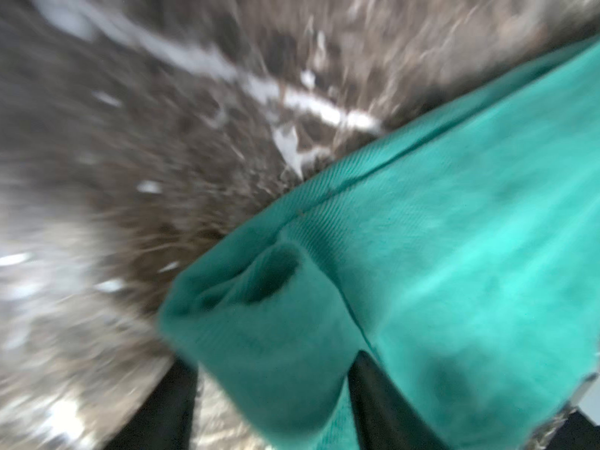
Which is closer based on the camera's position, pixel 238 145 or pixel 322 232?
pixel 238 145

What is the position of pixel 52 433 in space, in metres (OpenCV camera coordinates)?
(-0.091, 0.071, 0.086)

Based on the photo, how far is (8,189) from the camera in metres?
0.06

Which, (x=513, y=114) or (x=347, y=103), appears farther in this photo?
(x=513, y=114)

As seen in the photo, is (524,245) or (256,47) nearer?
(256,47)

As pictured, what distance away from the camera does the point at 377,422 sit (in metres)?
0.07

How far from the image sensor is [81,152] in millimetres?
65

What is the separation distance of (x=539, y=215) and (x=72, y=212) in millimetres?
186

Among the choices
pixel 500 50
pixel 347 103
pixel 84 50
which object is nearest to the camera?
pixel 84 50

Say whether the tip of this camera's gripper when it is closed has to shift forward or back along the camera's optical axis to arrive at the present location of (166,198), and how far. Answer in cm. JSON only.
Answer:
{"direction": "back", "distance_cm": 1.8}

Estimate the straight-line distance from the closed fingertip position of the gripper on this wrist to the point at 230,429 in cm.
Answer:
6.2

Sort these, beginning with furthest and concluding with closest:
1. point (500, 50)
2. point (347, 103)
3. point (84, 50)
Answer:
point (500, 50) → point (347, 103) → point (84, 50)

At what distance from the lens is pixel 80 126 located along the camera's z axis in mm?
63

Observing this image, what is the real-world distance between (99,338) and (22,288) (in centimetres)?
2.7

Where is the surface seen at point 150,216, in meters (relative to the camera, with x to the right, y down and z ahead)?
(-0.049, -0.003, 0.078)

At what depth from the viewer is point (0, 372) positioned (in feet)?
0.24

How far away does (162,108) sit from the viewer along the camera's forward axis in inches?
2.76

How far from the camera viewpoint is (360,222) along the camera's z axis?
10.9 cm

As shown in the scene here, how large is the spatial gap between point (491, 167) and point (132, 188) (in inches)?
5.66

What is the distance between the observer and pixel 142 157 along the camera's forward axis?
7.2 centimetres

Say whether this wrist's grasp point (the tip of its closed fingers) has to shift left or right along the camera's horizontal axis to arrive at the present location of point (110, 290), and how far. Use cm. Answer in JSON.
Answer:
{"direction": "left", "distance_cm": 5.5}

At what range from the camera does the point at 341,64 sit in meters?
0.09

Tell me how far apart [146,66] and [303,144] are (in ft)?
0.18

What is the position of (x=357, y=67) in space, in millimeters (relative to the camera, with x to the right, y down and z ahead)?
(20, -54, 94)

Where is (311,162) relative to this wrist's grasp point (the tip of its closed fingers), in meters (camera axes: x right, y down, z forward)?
(0.012, -0.071, 0.002)

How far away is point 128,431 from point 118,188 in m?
0.06
